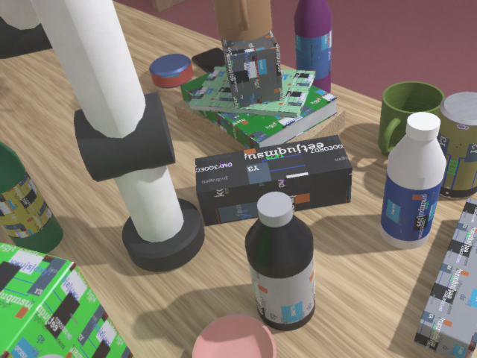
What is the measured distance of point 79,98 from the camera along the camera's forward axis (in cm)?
39.5

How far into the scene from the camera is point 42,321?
27.1 cm

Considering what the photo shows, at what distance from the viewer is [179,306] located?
1.636ft

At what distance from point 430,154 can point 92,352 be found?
35.1 cm

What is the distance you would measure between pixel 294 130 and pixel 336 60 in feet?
5.369

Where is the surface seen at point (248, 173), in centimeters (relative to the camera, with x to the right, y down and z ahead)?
(1.3, -0.7, 55.5)

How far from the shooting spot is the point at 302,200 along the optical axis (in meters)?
0.569

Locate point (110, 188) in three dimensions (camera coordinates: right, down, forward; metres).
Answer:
(-0.195, 0.014, 0.669)

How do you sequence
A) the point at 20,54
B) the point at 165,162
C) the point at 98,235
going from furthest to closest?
the point at 98,235 > the point at 20,54 > the point at 165,162

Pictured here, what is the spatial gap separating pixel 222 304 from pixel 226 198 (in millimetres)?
132

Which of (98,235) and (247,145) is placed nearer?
(98,235)

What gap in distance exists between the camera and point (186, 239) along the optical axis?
0.526m

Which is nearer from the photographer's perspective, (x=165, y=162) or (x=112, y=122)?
(x=112, y=122)

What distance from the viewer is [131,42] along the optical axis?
1063 millimetres

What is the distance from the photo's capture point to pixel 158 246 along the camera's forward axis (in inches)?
20.60

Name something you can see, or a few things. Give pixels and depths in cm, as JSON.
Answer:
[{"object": "can", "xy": [171, 70], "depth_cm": 85.0}]

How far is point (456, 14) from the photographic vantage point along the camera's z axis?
7.642 ft

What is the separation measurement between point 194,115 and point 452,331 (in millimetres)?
494
